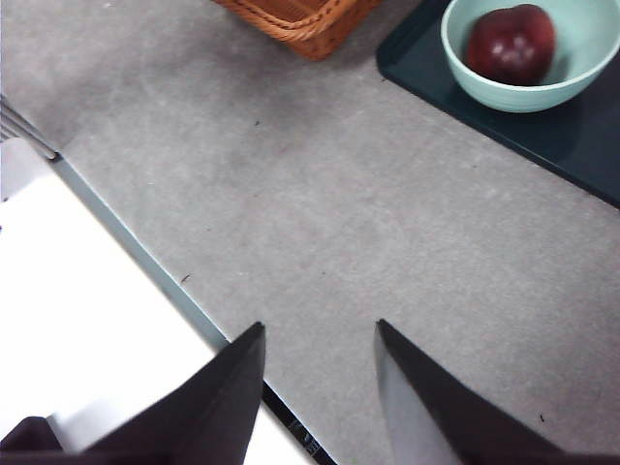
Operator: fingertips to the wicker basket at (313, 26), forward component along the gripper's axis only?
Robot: I'd say 0.284 m.
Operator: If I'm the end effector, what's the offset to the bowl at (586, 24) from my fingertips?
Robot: 0.199 m to the right, 0.098 m up and 0.253 m forward from the fingertips.
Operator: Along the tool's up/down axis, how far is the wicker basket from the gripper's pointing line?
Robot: Moving 0.098 m up aligns it.
